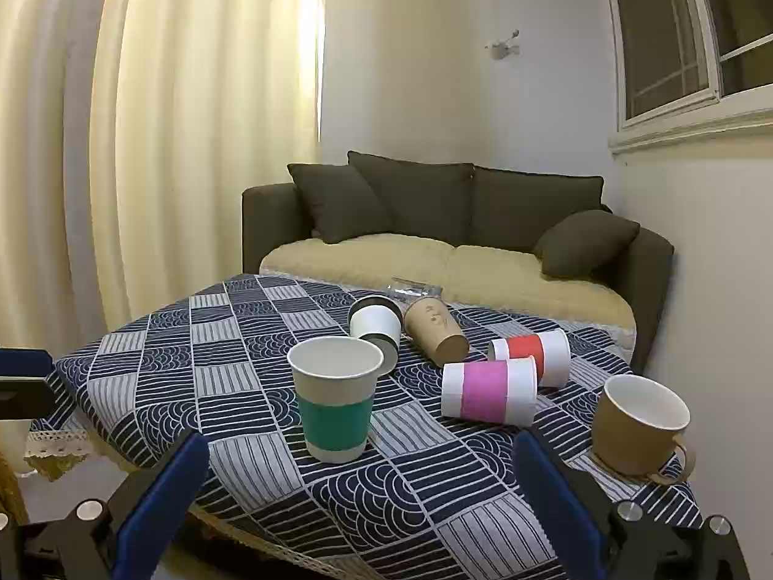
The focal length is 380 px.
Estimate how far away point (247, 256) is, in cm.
122.6
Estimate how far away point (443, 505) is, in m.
0.264
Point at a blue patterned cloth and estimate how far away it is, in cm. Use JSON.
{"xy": [431, 512], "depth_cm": 26.2}
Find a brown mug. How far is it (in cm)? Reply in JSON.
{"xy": [639, 421], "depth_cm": 24.8}
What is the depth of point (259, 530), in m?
0.317
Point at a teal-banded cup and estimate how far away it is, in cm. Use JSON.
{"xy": [336, 371], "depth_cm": 29.7}
